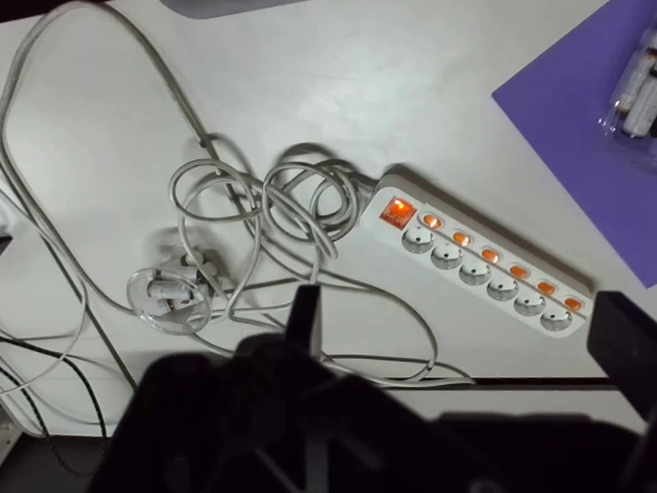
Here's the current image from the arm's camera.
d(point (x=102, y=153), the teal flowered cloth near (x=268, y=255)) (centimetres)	Teal flowered cloth not visible
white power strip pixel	(x=475, y=254)
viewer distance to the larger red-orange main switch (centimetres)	59.0
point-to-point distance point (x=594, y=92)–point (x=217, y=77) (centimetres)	40.9
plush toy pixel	Plush toy not found
